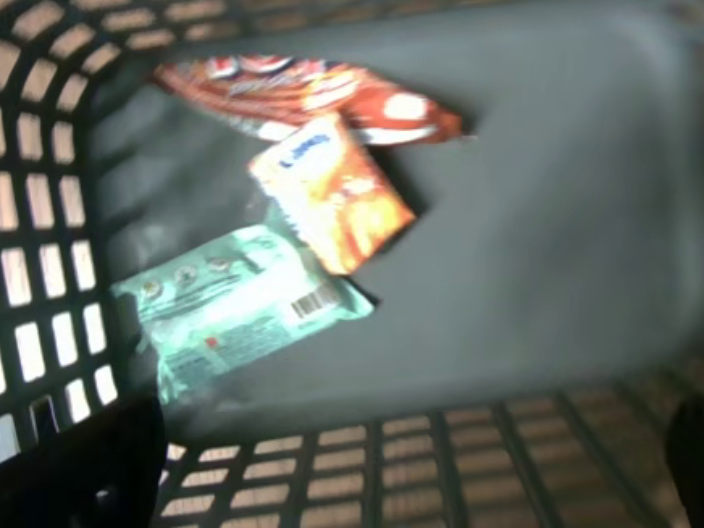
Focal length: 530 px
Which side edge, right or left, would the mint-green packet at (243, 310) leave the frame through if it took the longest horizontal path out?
Right.
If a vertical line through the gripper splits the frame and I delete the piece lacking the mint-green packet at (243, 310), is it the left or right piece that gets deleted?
Right.
